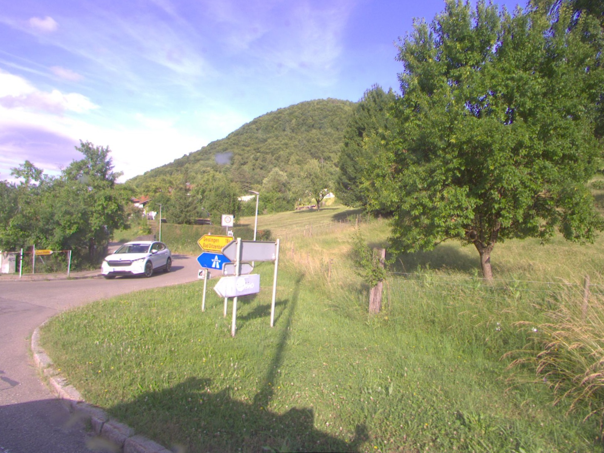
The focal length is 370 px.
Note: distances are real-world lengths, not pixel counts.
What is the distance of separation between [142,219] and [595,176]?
5607 centimetres

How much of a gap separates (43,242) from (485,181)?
18964mm

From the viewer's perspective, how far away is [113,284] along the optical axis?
13.6m

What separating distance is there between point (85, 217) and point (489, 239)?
17913 millimetres

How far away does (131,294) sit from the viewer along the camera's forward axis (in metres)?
9.91

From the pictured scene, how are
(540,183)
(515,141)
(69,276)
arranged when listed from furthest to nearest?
(69,276) > (540,183) > (515,141)

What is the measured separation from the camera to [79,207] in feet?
59.6

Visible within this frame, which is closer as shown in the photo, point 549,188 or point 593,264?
point 549,188

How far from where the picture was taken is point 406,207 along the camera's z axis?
30.8 feet

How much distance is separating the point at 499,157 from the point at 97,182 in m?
19.2

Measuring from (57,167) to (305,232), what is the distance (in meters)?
18.2

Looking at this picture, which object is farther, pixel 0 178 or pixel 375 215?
pixel 375 215

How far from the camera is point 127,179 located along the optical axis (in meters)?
22.0

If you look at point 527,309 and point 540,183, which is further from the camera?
point 540,183

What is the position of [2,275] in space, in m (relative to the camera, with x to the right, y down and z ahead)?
(-11.87, 1.88, 15.08)

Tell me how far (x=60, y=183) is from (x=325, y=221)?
92.9 ft

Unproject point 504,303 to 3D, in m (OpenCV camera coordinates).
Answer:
(4.00, 1.47, 7.17)

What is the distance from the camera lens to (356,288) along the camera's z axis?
10.1m

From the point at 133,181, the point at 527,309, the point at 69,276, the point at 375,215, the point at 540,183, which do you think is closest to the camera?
the point at 527,309

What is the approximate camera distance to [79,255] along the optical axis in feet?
62.8

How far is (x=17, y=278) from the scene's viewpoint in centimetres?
1482

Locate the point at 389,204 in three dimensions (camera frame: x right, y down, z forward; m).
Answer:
(2.26, -0.55, 9.53)

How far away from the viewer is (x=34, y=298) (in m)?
9.72
